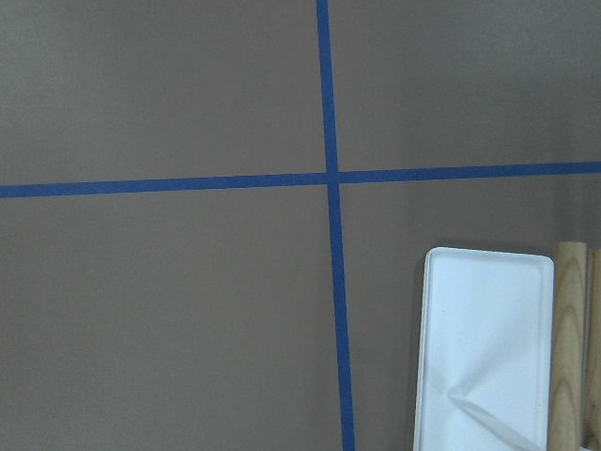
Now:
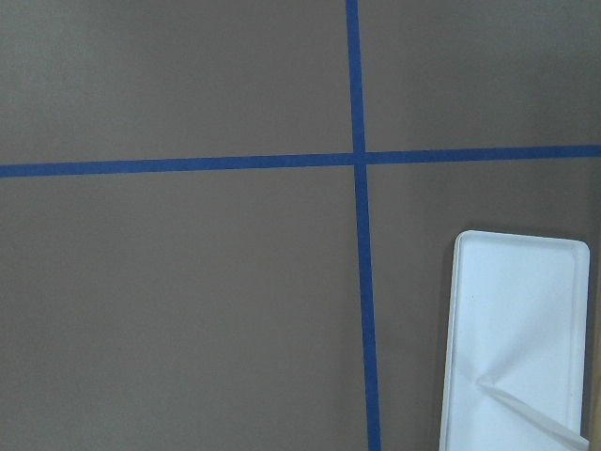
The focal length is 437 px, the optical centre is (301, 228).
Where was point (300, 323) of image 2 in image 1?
[276, 340]
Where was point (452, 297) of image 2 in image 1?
[423, 312]
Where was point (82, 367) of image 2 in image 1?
[59, 387]
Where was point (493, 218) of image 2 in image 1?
[462, 235]
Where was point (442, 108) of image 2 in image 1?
[412, 129]
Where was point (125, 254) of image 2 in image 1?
[102, 274]
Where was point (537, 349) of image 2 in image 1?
[506, 362]
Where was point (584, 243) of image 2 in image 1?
[549, 258]
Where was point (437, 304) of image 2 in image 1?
[409, 319]
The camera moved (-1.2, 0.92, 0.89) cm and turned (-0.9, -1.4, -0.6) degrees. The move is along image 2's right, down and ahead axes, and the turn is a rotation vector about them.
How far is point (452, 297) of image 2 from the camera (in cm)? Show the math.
Same point in image 1: (423, 312)
Lens distortion: small
Without the rotation = (423, 312) rotated by (0.9, 1.4, 0.6) degrees = (433, 307)
Shift in x = 433 - 452 = -19 px
Pixels from centre = 433 - 301 = 132 px
Depth = (focal length · move right - pixels from centre · move ahead) / shift = (437 · (-1.2) - 132 · 0.89) / (-19) = (-524.4 - 117.48) / (-19) = -641.88 / (-19) = 33.8 cm
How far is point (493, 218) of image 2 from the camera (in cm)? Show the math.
Same point in image 1: (462, 235)
Lens distortion: small
Without the rotation = (462, 235) rotated by (0.9, 1.4, 0.6) degrees = (474, 230)
Shift in x = 474 - 493 = -19 px
Pixels from centre = 474 - 301 = 173 px
Depth = (focal length · move right - pixels from centre · move ahead) / shift = (437 · (-1.2) - 173 · 0.89) / (-19) = (-524.4 - 153.97) / (-19) = -678.37 / (-19) = 35.7 cm
